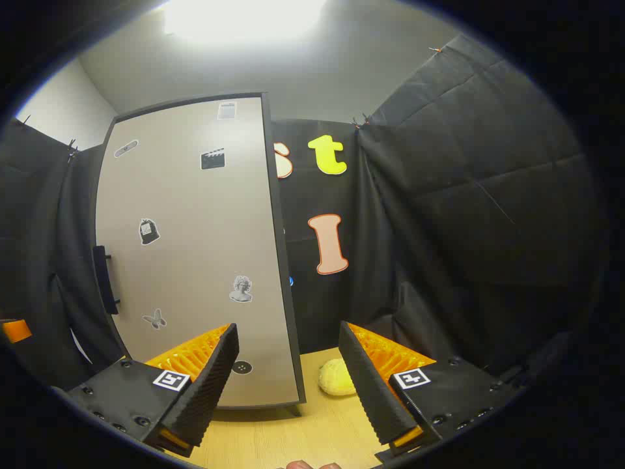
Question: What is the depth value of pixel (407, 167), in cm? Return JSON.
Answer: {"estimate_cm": 84.9}

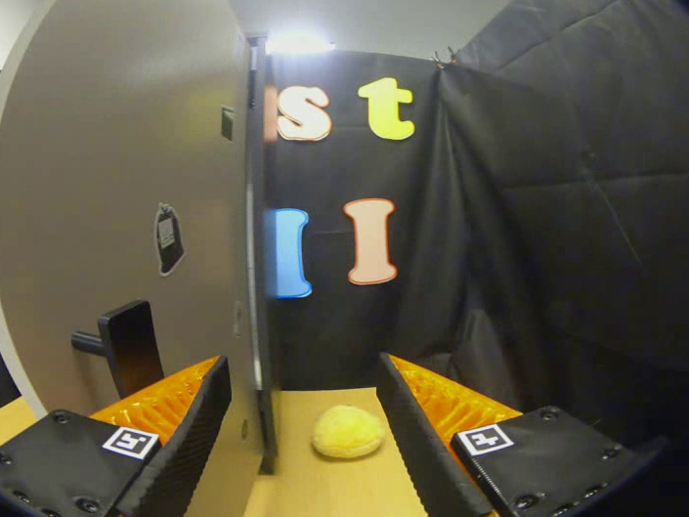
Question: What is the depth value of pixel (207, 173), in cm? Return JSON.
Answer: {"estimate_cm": 26.2}

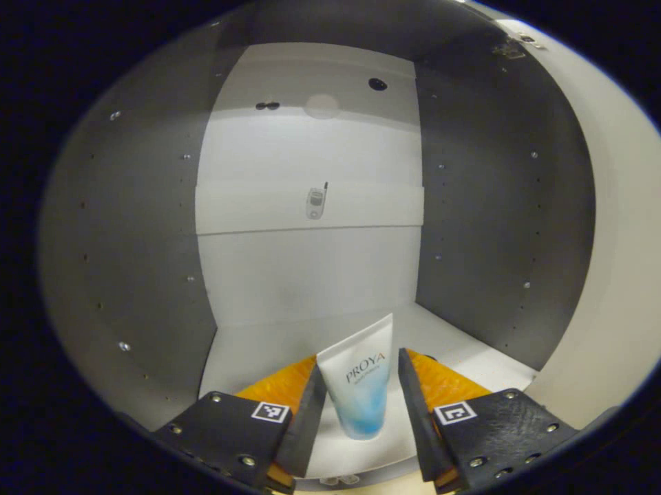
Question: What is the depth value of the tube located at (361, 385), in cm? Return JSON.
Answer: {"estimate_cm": 10.5}

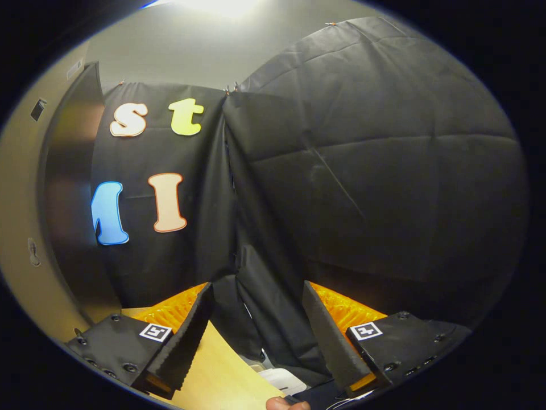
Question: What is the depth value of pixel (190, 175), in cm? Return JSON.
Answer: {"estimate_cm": 81.4}

